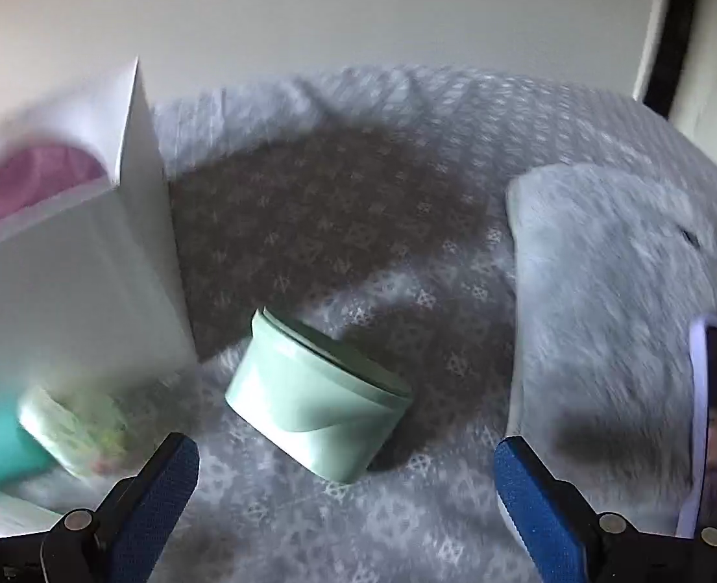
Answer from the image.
Find the pale green case and give the pixel.
<318, 401>
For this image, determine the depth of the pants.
I can't spot any pants.
distance camera the spot at <418, 141>
33.4 cm
